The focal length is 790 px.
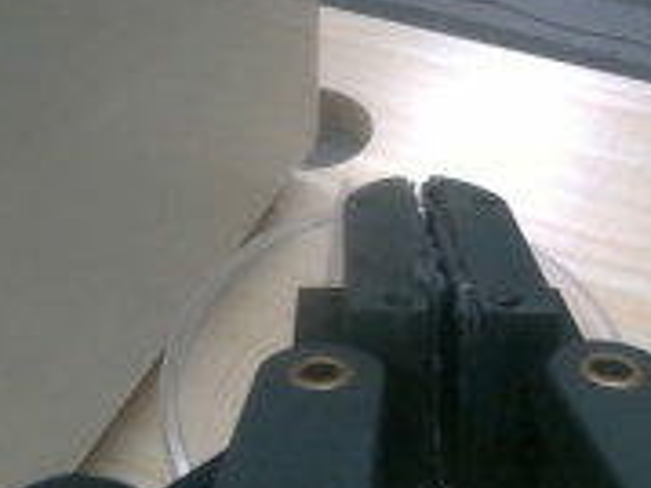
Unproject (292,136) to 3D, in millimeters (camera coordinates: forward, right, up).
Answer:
(244, -10, 34)

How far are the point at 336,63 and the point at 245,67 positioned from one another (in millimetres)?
141

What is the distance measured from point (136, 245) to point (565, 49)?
1387mm

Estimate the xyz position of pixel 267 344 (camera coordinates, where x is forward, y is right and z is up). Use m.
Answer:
(0.236, -0.017, -0.029)

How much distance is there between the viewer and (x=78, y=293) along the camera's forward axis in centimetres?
16.0

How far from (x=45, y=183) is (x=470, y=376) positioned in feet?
0.289

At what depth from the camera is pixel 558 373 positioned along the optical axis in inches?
2.83

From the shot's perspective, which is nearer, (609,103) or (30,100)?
(30,100)

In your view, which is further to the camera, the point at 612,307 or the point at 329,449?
the point at 612,307

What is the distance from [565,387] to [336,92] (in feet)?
0.850

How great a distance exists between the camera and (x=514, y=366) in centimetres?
8.1

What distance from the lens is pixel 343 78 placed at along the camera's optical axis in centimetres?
32.4

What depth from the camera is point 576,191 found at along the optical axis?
0.283 m

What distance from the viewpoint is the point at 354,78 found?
32.4 cm

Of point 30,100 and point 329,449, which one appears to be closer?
point 329,449

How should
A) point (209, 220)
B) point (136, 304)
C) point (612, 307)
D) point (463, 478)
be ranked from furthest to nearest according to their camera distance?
point (612, 307)
point (209, 220)
point (136, 304)
point (463, 478)

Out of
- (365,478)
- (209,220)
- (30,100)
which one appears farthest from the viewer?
(209,220)

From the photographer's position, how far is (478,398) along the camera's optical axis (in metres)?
0.082

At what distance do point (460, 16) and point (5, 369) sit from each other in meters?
1.461

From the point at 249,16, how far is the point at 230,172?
43 mm

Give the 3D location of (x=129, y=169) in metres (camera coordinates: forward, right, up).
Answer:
(0.163, -0.040, 0.016)

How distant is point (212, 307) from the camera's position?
0.245 meters

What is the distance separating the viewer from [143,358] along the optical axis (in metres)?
0.200
